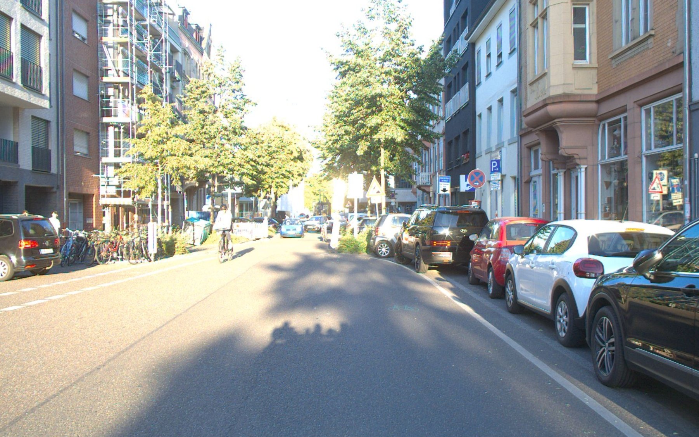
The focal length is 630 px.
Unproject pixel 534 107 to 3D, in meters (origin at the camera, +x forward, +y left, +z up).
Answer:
(18.51, -5.49, 3.15)

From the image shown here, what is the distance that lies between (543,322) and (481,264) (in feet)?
12.7

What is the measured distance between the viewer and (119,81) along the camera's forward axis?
32936 millimetres

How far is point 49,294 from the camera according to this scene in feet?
43.4

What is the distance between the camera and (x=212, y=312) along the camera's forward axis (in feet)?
32.7

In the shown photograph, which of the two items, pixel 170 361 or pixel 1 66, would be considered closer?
pixel 170 361

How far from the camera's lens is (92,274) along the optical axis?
17.9 m

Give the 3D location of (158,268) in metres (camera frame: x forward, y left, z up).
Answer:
(19.40, 5.87, -1.48)

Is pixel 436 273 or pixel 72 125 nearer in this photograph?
pixel 436 273

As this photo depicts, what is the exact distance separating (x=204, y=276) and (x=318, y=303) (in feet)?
19.7

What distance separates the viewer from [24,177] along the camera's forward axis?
2584 cm

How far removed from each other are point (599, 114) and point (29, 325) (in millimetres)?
14465

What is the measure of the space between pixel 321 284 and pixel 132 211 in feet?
92.7

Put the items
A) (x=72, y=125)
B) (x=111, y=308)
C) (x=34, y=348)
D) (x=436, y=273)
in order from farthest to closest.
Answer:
(x=72, y=125)
(x=436, y=273)
(x=111, y=308)
(x=34, y=348)

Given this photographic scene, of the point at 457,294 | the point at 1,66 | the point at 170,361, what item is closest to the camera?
the point at 170,361

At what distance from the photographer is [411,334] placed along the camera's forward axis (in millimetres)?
8202

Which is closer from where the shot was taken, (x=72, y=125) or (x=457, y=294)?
(x=457, y=294)

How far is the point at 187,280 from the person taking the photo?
15326mm

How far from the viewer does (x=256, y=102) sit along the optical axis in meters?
38.0

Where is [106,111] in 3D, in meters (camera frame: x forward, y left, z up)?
(33.05, 12.77, 5.37)

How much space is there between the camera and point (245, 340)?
785 cm

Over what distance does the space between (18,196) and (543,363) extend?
24.5 metres

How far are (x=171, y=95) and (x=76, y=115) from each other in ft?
48.3
